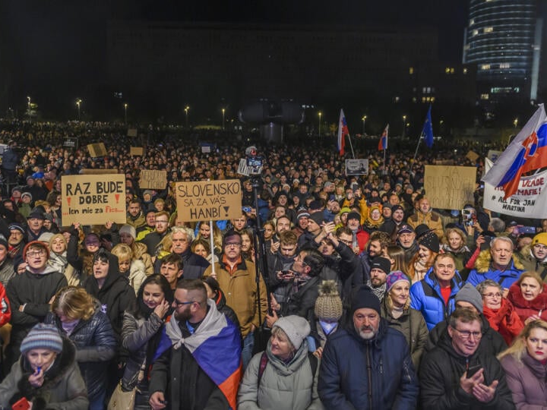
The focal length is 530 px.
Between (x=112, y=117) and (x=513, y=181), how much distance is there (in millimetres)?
62755

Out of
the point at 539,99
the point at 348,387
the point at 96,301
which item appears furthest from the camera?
the point at 539,99

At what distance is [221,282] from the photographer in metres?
5.01

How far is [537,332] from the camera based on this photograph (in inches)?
126

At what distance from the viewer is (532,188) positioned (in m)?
6.70

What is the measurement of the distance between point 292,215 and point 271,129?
107ft

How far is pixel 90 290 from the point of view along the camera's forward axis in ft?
14.8

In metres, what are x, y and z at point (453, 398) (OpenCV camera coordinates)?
(1.06, 1.15, 3.13)

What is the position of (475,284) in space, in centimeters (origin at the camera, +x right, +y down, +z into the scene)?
(190, 75, 496)

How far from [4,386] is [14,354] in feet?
5.29

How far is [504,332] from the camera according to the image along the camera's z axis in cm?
404

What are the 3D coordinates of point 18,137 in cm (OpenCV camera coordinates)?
(-1590, -424, 3333)

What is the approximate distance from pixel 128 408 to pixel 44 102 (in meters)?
71.6

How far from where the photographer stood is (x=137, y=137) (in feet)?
122

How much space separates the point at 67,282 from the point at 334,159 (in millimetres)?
20304

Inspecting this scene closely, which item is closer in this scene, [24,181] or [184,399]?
[184,399]

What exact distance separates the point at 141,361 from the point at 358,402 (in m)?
1.51

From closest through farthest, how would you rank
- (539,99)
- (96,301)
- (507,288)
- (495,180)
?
(96,301) → (507,288) → (495,180) → (539,99)

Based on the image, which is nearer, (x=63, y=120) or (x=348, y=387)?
(x=348, y=387)

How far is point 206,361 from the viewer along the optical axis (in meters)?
3.40

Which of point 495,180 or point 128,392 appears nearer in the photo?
point 128,392

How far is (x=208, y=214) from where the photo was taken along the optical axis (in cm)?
598

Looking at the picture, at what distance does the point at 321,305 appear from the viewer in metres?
3.84
